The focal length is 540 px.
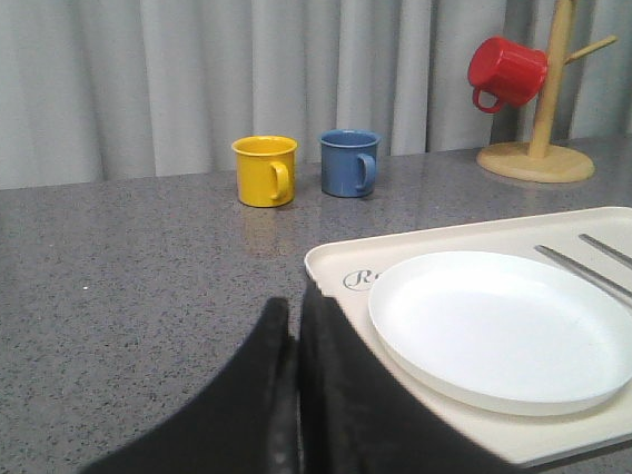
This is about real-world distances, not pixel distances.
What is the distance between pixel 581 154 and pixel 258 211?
0.486m

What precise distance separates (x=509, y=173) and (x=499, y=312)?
1.174 feet

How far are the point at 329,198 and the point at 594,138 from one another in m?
0.520

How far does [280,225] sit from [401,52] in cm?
34.9

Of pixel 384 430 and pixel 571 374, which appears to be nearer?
pixel 384 430

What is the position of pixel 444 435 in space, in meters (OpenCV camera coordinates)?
(0.016, 0.025, 0.070)

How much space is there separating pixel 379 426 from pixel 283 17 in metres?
0.710

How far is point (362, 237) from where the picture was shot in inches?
22.50

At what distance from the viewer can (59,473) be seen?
0.300 meters

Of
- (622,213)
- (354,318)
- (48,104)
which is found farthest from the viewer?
(48,104)

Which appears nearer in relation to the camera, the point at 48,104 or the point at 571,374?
the point at 571,374

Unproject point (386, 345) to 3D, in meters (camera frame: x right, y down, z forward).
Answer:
(0.048, 0.074, 0.379)

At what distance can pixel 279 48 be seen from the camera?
28.43 inches

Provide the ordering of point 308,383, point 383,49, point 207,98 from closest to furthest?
point 308,383, point 207,98, point 383,49

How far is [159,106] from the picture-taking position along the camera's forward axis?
708 millimetres

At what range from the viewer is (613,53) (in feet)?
2.818

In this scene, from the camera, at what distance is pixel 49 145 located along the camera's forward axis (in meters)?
0.688

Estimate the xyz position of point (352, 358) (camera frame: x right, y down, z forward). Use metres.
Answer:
(0.006, 0.020, 0.093)

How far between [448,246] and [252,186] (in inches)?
9.30

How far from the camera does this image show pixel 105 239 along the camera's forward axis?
1.852 ft

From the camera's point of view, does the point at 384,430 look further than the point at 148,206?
No

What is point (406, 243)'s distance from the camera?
0.544 m

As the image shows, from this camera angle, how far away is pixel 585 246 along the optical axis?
1.790ft
